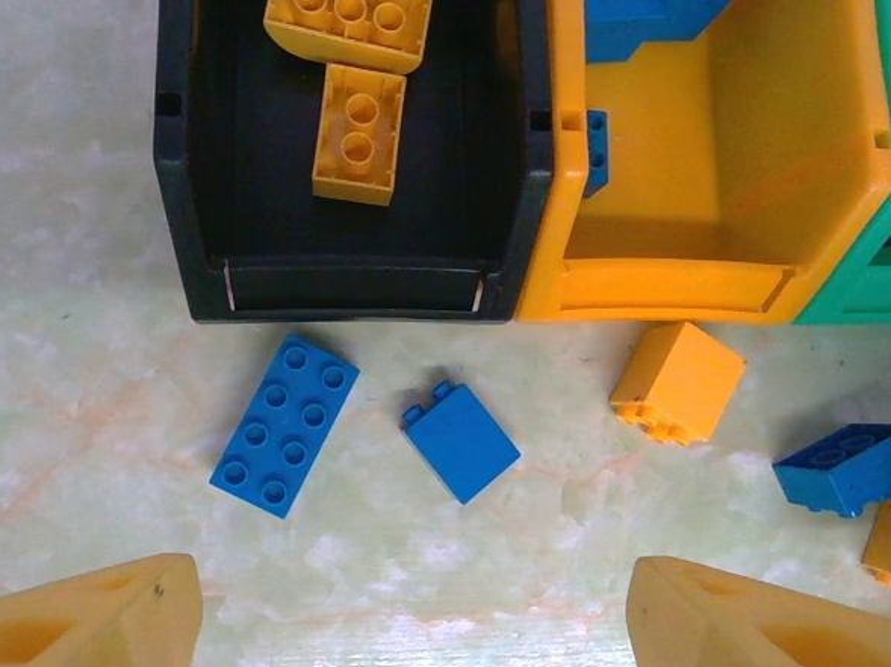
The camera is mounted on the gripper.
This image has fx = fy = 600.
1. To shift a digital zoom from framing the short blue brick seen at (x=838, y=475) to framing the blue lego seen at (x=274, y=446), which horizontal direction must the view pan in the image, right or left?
left
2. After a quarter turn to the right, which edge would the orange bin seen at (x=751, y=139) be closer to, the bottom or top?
bottom
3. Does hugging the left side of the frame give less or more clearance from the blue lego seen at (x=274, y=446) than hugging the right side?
less
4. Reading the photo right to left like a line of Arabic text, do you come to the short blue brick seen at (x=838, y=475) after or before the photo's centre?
before
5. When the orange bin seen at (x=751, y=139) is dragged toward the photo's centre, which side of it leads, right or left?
left
